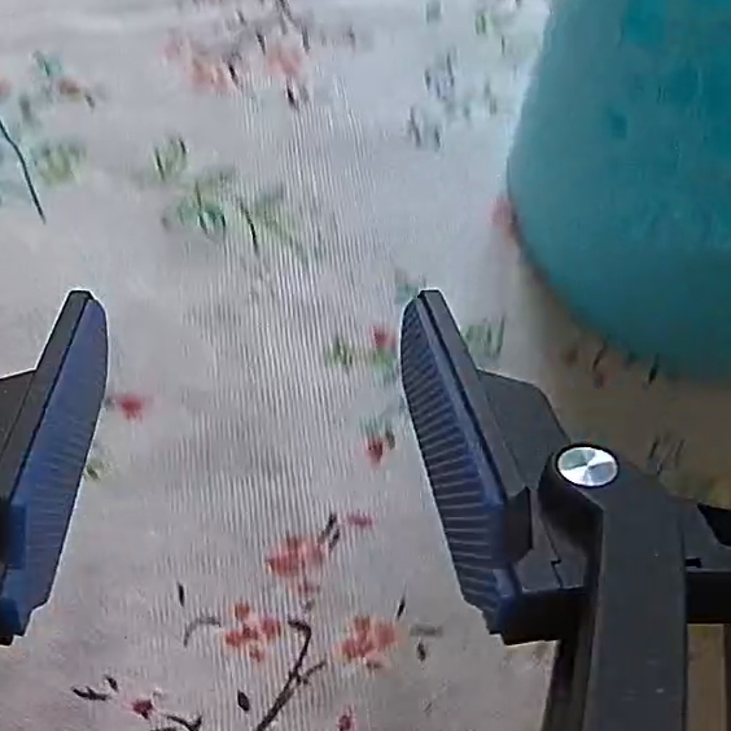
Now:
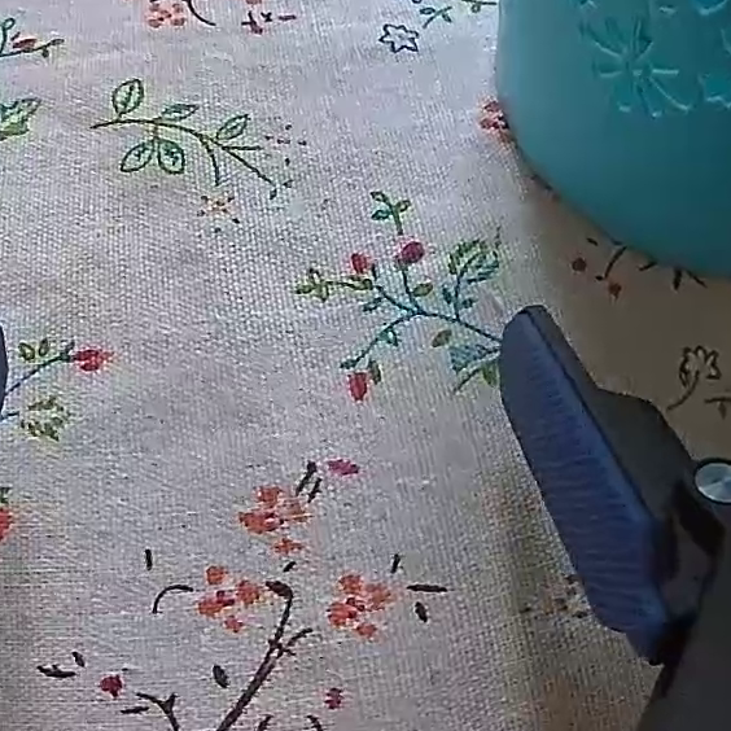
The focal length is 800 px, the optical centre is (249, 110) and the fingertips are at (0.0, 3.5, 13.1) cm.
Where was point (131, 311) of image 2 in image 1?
[170, 362]
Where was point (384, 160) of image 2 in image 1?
[405, 243]
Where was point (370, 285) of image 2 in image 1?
[388, 359]
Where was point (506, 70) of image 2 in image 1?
[518, 172]
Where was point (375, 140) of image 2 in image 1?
[399, 224]
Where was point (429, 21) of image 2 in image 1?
[451, 115]
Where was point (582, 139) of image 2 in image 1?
[590, 247]
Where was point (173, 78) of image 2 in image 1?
[214, 141]
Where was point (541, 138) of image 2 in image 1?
[545, 237]
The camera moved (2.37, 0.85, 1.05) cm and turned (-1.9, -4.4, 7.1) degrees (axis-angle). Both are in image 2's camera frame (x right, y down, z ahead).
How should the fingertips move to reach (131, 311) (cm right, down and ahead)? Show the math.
Same point in image 1: (170, 362)
Lens distortion: small
With the camera's turn undone = (170, 362) rotated by (1.9, 4.4, -7.1) degrees = (262, 336)
Shift in x = 262 − 131 = 131 px
Pixels from centre = 262 − 249 = 13 px
Depth = (focal length × move right − pixels from centre × move ahead) ÷ shift = (800 × 2.37 − 13 × 1.05) ÷ 131 = (1896 − 13.65) ÷ 131 = 1882.35 ÷ 131 = 14.4 cm
Right of the camera = (x − centre x) × depth ÷ focal length = (131 − 249) × 14.4 ÷ 800 = -2.1 cm
Down from the camera = (y − centre y) × depth ÷ focal length = (311 − 110) × 14.4 ÷ 800 = 3.6 cm
From the fingertips = (right, down, depth) − fingertips = (-2.1, 3.6, 14.4) − (0.0, 3.5, 13.1) = (-2.1, 0.1, 1.3) cm
If I closed now, would that point be between the fingertips? maybe
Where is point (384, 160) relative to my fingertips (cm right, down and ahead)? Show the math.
Same point in image 1: (405, 243)
Lens distortion: small
With the camera's turn undone = (405, 243) rotated by (1.9, 4.4, -7.1) degrees = (483, 194)
Shift in x = 483 − 384 = 99 px
Pixels from centre = 483 − 249 = 234 px
Depth = (focal length × move right − pixels from centre × move ahead) ÷ shift = (800 × 2.37 − 234 × 1.05) ÷ 99 = (1896 − 245.7) ÷ 99 = 1650.3 ÷ 99 = 16.7 cm
Right of the camera = (x − centre x) × depth ÷ focal length = (384 − 249) × 16.7 ÷ 800 = 2.8 cm
Down from the camera = (y − centre y) × depth ÷ focal length = (160 − 110) × 16.7 ÷ 800 = 1.0 cm
From the fingertips = (right, down, depth) − fingertips = (2.8, 1.0, 16.7) − (0.0, 3.5, 13.1) = (2.8, -2.5, 3.6) cm
If I closed now, would that point be between the fingertips? no
